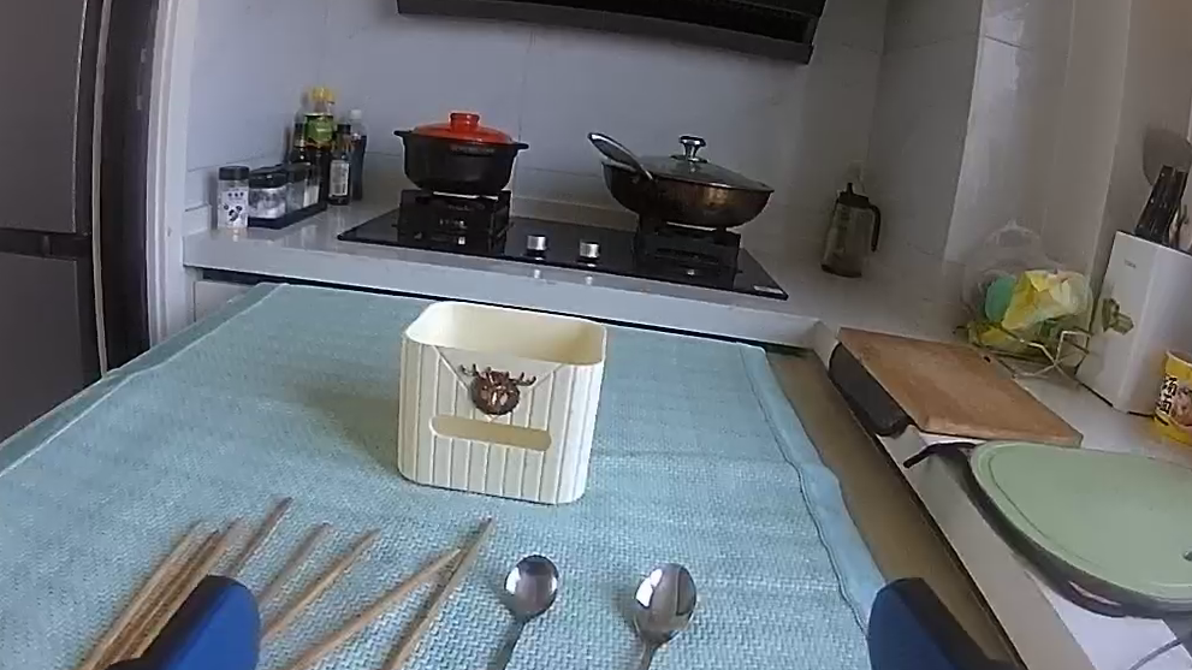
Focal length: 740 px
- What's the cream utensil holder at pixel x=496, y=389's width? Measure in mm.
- It measures about 157 millimetres.
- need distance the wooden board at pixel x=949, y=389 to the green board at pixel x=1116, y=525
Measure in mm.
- About 300 millimetres.
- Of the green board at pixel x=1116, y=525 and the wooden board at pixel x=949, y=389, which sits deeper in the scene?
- The wooden board.
